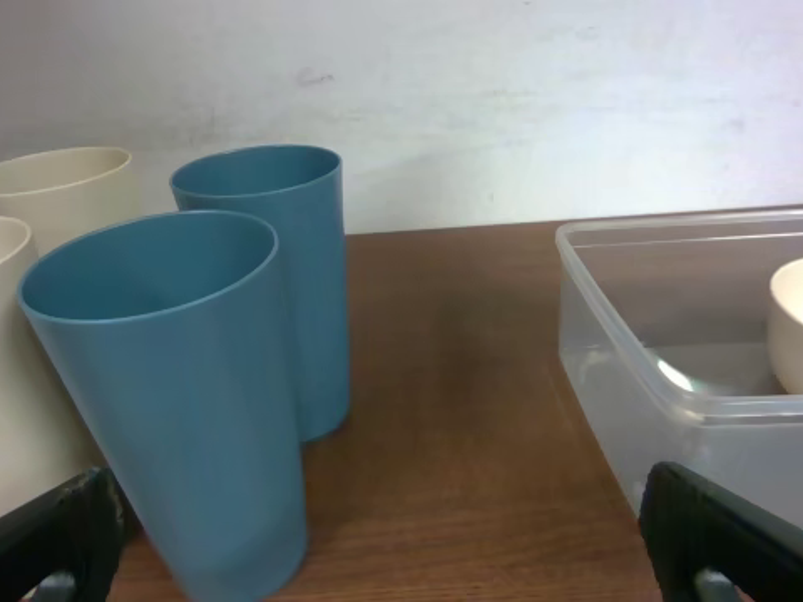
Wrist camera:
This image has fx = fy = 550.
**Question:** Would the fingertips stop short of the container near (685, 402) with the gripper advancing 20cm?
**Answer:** no

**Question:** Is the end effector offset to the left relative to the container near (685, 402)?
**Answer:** yes

